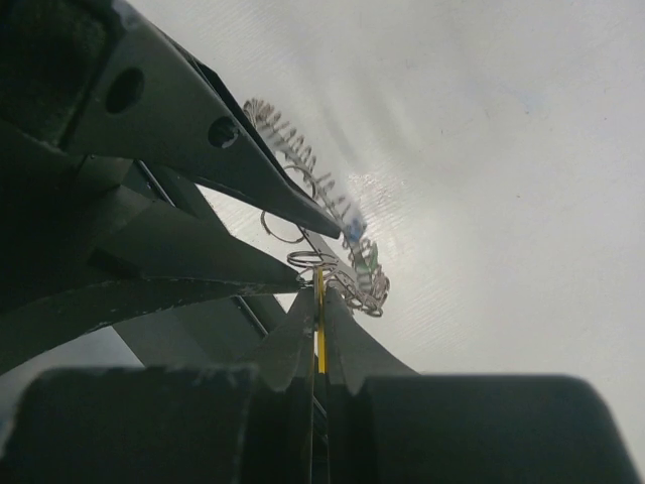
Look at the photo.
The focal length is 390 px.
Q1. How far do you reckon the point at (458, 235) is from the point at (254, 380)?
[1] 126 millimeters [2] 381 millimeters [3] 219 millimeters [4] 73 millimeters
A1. 2

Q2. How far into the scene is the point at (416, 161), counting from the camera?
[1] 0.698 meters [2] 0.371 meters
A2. 2

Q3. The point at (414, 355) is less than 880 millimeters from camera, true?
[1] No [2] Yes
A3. 2

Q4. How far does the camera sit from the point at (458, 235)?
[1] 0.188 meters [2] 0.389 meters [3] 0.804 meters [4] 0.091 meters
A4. 2

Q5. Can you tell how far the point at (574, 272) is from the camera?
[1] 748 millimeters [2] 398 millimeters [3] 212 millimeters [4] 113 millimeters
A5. 2

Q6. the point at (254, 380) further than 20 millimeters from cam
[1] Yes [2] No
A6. 1

